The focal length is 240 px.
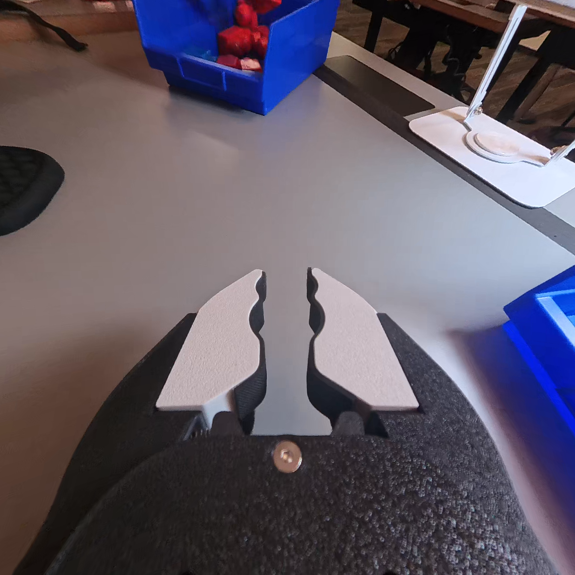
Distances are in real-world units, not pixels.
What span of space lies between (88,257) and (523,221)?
47.7cm

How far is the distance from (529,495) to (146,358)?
24.2cm

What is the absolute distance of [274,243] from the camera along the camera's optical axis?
24.8 centimetres

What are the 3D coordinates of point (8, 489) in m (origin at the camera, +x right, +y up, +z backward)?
(-0.162, -0.117, -0.140)

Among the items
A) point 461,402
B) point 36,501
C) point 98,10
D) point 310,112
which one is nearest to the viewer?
point 461,402

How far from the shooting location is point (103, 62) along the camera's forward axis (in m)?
0.438

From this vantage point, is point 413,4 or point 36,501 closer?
point 36,501

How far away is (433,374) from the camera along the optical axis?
0.071m

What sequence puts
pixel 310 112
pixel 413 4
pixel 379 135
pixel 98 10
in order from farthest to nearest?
pixel 413 4 > pixel 98 10 > pixel 310 112 > pixel 379 135

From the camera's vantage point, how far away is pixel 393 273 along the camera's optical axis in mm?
239

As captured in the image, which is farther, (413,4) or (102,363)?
(413,4)

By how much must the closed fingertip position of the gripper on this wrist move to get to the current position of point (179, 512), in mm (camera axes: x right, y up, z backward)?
(-19, -48, 102)

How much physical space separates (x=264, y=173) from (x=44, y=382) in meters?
0.288

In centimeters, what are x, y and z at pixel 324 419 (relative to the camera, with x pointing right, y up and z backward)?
(2.6, -9.3, -17.0)

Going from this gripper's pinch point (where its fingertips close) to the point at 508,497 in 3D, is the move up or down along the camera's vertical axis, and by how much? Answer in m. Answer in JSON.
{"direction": "down", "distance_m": 0.050}

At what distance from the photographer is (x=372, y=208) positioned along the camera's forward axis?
0.935 feet

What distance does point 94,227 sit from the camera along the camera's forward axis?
0.243 m

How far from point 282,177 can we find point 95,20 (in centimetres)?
58.6

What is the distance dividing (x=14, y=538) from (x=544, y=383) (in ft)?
1.157

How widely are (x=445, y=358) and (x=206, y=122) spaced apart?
425mm

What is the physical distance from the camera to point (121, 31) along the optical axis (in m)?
0.518

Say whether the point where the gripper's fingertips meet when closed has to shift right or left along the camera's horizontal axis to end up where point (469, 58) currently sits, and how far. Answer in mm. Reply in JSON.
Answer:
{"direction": "right", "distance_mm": 1119}

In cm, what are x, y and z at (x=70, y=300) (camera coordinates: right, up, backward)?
(-18.2, -1.1, -20.2)

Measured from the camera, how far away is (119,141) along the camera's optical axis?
31.9 centimetres

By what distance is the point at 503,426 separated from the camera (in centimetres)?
17.5

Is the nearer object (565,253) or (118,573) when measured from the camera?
(118,573)

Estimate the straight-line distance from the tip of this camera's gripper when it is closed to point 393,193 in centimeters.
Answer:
23.3
